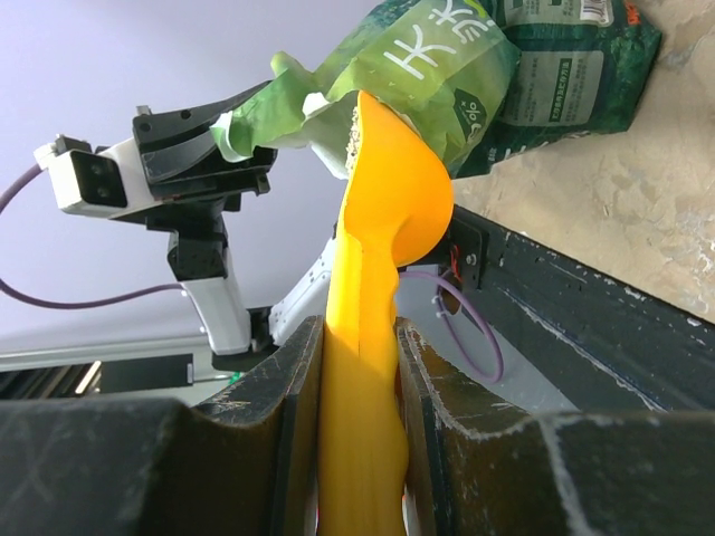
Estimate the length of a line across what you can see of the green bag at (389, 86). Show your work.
True size: about 16.0 cm
Edges: (251, 97), (512, 77)
Apparent size = sqrt((512 - 251)^2 + (97 - 77)^2) = 262 px
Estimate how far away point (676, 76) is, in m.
0.250
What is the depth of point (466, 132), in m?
0.245
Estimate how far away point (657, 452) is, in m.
0.032
